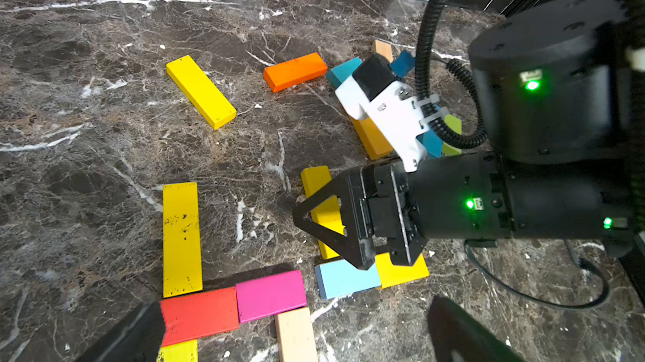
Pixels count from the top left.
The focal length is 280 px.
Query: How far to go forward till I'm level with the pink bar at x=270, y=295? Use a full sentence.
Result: The fingertips would draw level with the pink bar at x=270, y=295 after a forward move of 97 millimeters.
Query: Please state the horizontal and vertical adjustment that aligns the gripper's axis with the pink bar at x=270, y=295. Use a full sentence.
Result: The alignment correction needed for the pink bar at x=270, y=295 in gripper coordinates is 18 millimeters left and 120 millimeters down.
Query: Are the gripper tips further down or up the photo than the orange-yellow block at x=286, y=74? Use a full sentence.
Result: The gripper tips are further down in the photo.
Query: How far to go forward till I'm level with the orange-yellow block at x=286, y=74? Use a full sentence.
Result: The fingertips would draw level with the orange-yellow block at x=286, y=74 after a forward move of 302 millimeters.
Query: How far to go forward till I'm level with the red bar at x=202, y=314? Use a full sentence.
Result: The fingertips would draw level with the red bar at x=202, y=314 after a forward move of 78 millimeters.
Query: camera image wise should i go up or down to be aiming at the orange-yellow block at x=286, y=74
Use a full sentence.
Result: Aiming the end effector at the orange-yellow block at x=286, y=74 requires, in the camera image, a move up.
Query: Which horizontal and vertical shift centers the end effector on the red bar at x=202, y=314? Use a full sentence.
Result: Depth aside, aligning with the red bar at x=202, y=314 needs a move of 71 millimeters left and 115 millimeters down.
